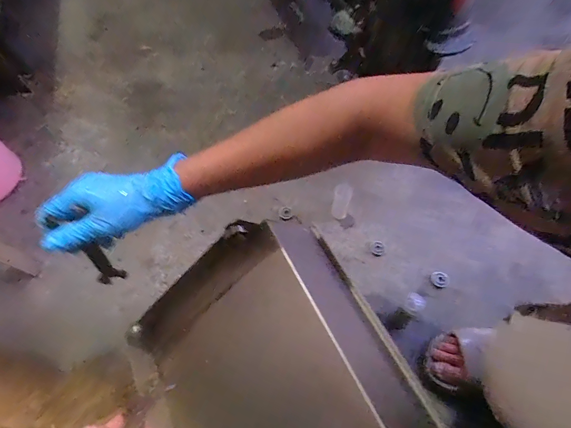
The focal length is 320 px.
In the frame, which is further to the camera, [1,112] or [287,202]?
[1,112]

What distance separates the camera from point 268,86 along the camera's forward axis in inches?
38.10

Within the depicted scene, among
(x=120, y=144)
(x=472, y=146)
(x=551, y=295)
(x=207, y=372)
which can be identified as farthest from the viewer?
(x=120, y=144)

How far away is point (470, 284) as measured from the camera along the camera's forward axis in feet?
2.212

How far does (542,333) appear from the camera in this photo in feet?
0.870

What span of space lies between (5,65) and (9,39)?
0.280 ft

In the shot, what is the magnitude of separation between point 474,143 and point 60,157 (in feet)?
3.276

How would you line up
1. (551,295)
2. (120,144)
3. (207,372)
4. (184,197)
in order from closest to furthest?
(184,197) < (207,372) < (551,295) < (120,144)

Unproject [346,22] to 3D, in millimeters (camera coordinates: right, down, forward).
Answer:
(136, -425, 708)

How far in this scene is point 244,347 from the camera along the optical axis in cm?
47.5

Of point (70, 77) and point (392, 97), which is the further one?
point (70, 77)

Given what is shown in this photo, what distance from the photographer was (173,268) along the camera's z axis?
0.710m

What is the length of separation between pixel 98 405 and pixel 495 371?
0.582 meters

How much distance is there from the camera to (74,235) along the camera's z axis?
12.42 inches

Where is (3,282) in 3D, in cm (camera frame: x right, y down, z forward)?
(-58.6, 14.3, 66.2)

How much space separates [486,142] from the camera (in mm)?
218

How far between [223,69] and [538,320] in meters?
1.060

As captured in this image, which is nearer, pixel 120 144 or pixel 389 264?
pixel 389 264

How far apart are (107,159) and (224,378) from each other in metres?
0.655

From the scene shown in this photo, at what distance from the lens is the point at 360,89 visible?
0.292 meters

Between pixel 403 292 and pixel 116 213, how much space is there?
544mm

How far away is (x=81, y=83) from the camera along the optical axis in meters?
1.115

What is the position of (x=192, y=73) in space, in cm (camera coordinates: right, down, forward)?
(-31.6, -47.6, 107.3)
